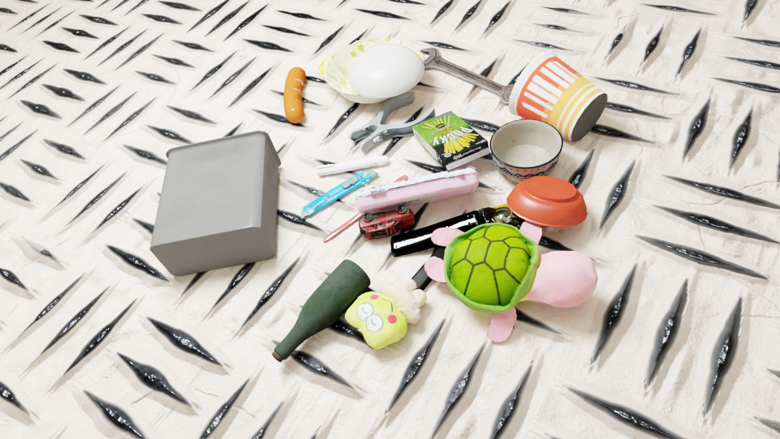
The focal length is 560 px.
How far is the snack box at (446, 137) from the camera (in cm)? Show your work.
Opposite edges: (412, 127), (489, 152)
Real size ≈ 14.2 cm
Size in the image = sqrt((489 - 412)^2 + (152 - 127)^2) = 81 px
Distance from the camera = focal length * real size / size in the image = 560 * 14.2 / 81 = 98.2 cm
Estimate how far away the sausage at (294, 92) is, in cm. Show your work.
Opposite edges: (295, 67), (293, 123)
Real size ≈ 11.8 cm
Size in the image = sqrt((295 - 293)^2 + (123 - 67)^2) = 56 px
Distance from the camera = focal length * real size / size in the image = 560 * 11.8 / 56 = 118.0 cm
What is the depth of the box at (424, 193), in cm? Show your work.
Opposite edges: (355, 204), (477, 178)
Real size ≈ 20.2 cm
Size in the image = sqrt((477 - 355)^2 + (204 - 178)^2) = 125 px
Distance from the camera = focal length * real size / size in the image = 560 * 20.2 / 125 = 90.5 cm
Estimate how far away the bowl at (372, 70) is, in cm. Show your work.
Opposite edges: (330, 86), (420, 52)
Real size ≈ 19.7 cm
Size in the image = sqrt((420 - 330)^2 + (86 - 52)^2) = 96 px
Distance from the camera = focal length * real size / size in the image = 560 * 19.7 / 96 = 114.9 cm
